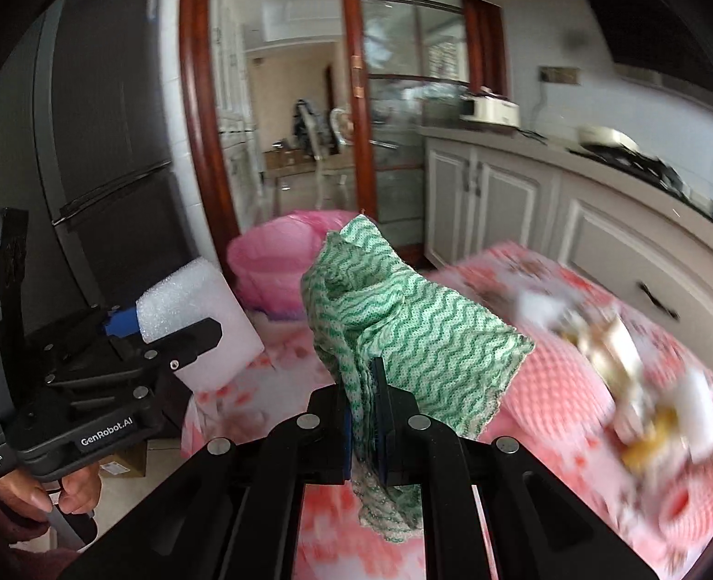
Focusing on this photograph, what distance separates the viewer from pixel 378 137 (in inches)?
49.43

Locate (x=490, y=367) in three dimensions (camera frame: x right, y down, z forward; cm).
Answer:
(5.9, 3.4, 11.3)

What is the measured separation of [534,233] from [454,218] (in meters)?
0.46

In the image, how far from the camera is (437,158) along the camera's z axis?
3.628ft

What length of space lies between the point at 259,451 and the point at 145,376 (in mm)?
73

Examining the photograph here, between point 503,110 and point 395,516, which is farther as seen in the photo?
point 503,110

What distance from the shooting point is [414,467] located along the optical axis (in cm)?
6.1

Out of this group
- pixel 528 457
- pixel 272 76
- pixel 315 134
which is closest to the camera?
pixel 528 457

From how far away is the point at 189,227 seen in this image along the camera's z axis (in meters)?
1.10

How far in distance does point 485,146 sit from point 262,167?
4.45m

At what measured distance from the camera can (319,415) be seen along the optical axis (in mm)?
81

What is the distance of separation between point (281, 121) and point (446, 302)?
5.77 metres

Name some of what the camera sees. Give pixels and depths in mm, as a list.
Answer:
- green-and-white wavy-patterned cloth [416,325]: 126 mm

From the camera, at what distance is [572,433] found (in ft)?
0.52

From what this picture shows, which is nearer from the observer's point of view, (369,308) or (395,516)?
(395,516)

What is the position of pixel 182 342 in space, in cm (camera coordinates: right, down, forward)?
(-8.8, 2.6, 12.2)

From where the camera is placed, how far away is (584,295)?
35.3 centimetres

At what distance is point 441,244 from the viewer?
4.204ft
